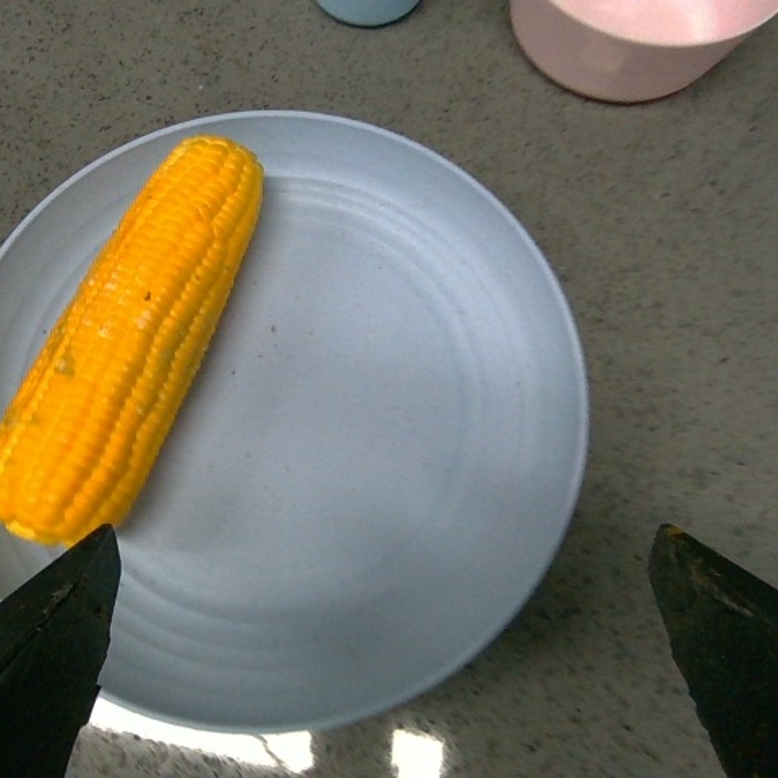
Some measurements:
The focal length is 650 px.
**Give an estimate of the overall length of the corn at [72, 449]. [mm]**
approximately 155 mm

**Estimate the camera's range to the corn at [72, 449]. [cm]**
approximately 19.9 cm

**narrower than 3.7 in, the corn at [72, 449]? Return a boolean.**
true

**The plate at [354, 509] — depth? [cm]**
approximately 23.4 cm

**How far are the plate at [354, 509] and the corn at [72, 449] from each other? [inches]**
approximately 3.9 in

